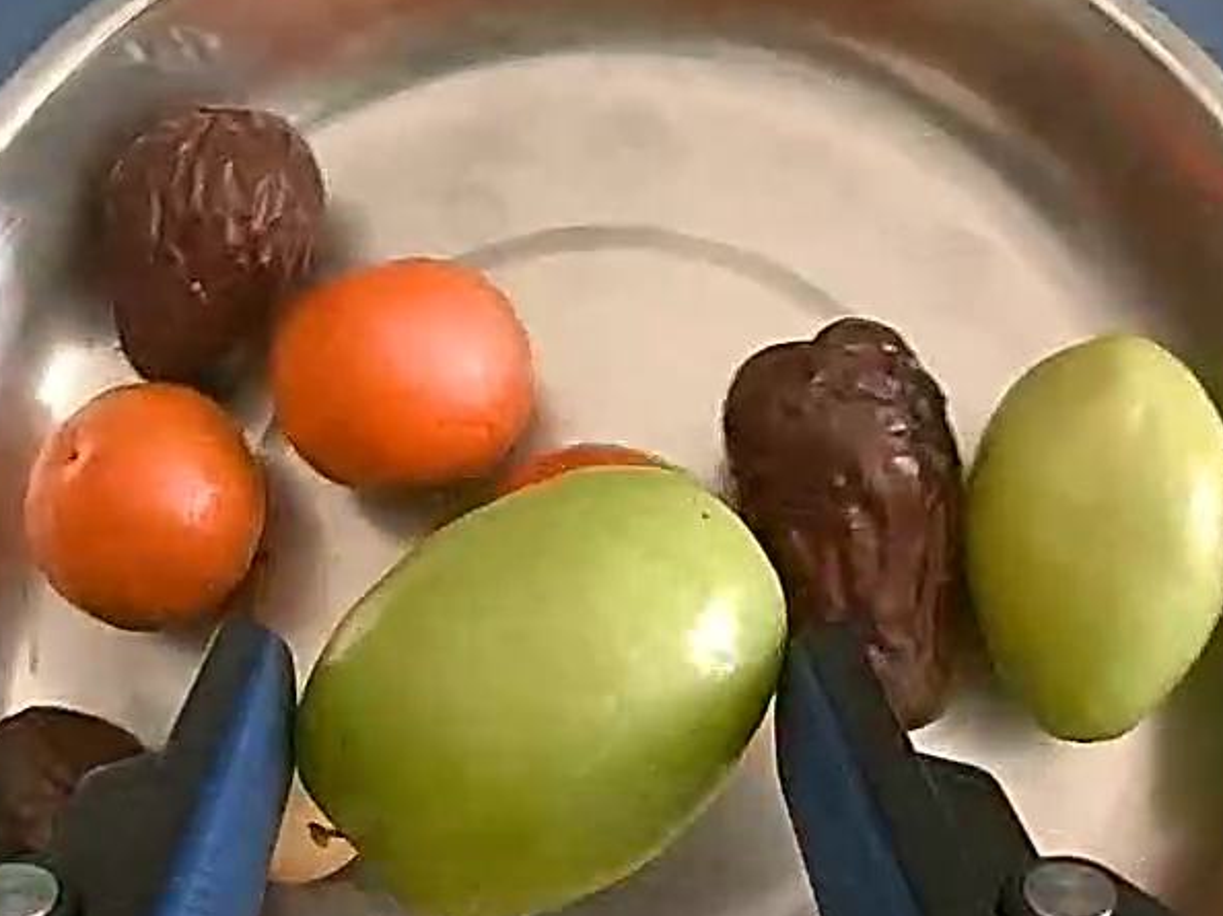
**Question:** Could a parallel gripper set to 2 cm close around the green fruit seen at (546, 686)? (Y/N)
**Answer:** N

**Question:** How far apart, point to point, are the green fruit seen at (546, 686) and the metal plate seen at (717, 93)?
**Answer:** Estimated: 12.4 cm.

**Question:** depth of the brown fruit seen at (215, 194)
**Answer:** I'd estimate 18.0 cm.

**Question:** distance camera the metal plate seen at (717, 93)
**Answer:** Maybe 20.4 cm.

